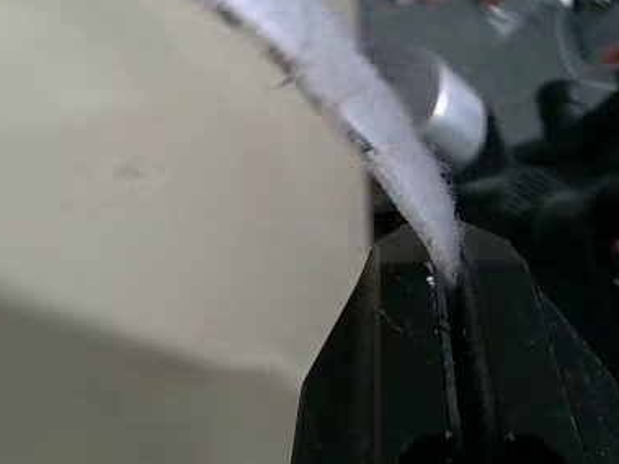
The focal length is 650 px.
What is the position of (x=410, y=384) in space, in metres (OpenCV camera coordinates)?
(0.010, 0.015, 0.063)

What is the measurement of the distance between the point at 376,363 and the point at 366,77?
0.030m

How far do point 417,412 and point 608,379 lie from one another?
22 mm

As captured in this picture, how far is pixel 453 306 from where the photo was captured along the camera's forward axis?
76 mm

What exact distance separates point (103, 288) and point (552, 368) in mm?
82

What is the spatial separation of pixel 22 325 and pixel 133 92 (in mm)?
52

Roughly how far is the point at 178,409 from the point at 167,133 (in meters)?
0.056

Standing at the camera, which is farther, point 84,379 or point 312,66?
point 84,379

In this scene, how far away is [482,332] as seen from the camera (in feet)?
0.221

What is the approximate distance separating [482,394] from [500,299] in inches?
0.48

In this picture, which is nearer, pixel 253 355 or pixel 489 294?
pixel 489 294

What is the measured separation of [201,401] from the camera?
0.390 ft

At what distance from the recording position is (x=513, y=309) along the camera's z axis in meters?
0.070

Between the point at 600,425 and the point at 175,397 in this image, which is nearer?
the point at 600,425

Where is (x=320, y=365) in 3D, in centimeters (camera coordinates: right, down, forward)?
(0.1, 1.4, 6.9)

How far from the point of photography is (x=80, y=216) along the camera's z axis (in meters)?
0.121

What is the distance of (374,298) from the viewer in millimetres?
72

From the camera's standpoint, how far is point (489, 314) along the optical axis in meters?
0.069

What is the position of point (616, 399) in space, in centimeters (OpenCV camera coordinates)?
(3.2, 1.7, 6.5)

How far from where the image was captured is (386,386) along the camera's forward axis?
63mm

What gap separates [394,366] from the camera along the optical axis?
64 mm
